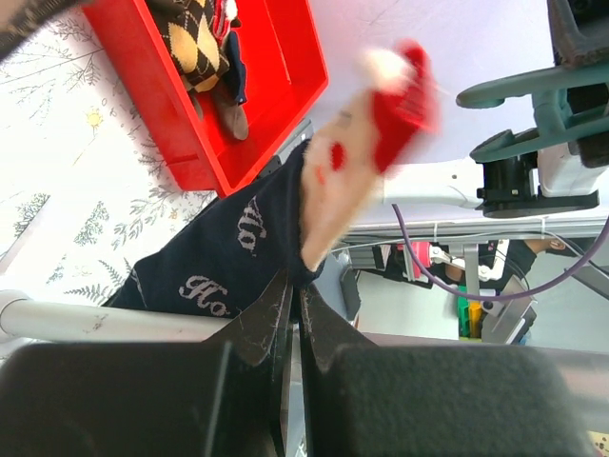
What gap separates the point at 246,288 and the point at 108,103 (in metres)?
0.308

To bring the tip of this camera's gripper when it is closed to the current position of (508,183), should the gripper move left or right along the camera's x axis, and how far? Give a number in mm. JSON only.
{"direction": "right", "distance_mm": 274}

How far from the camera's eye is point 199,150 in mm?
389

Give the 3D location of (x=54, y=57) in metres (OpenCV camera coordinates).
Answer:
(-0.214, -0.154, 0.326)

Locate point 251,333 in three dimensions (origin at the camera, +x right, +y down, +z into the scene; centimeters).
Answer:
(-1.0, 2.3, 8.4)

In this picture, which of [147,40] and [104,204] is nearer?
[147,40]

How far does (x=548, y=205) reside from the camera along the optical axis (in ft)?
1.507

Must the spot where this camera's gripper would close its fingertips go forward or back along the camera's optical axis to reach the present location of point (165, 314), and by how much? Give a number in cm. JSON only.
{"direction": "forward", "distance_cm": 3.4}

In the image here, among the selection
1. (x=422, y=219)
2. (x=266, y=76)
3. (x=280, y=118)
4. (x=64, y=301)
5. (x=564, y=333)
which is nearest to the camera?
(x=64, y=301)

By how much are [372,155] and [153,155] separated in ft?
1.202

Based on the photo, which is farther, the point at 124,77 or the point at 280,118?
the point at 280,118

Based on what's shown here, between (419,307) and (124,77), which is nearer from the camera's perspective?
(124,77)

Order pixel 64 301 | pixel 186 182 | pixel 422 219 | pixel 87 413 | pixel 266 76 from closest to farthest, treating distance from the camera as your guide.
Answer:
pixel 87 413, pixel 64 301, pixel 186 182, pixel 266 76, pixel 422 219

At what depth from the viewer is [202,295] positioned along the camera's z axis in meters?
0.176

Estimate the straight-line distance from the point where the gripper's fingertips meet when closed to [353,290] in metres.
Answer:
0.899

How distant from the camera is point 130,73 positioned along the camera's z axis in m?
0.373

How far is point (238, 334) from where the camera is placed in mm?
84

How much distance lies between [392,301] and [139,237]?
235.3cm

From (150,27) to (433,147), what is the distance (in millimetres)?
598

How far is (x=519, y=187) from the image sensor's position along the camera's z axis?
47.2 centimetres

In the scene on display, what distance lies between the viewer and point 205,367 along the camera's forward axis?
0.033 metres

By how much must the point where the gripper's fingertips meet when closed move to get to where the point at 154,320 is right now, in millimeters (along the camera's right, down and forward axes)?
(-68, 25, 31)

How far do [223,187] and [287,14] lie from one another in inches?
17.10

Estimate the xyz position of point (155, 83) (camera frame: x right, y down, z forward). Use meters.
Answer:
(-0.140, -0.147, 0.366)

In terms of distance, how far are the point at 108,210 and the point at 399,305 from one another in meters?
2.401

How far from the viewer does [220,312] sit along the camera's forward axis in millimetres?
174

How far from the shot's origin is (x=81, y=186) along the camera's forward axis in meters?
0.342
